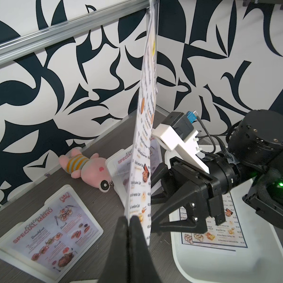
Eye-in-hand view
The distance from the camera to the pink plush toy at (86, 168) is 0.515 meters.
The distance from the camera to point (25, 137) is 0.494 meters.
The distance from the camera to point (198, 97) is 0.678 meters.
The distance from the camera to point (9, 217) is 0.497 meters.
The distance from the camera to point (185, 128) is 0.226 meters.
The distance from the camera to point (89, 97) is 0.607 meters.
